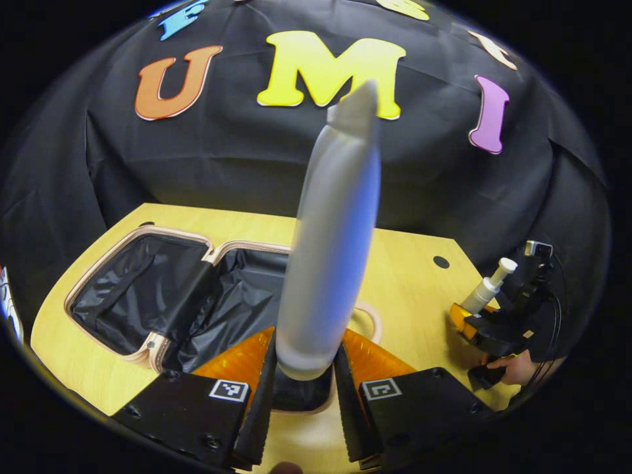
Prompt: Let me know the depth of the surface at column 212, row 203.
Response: About 22.7 inches from the camera.

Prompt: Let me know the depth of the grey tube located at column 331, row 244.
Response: About 3.1 inches from the camera.

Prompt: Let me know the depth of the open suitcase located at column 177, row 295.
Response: About 9.7 inches from the camera.

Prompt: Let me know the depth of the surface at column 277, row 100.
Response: About 15.9 inches from the camera.

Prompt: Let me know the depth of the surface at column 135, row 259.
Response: About 11.8 inches from the camera.

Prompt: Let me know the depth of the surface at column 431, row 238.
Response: About 24.7 inches from the camera.

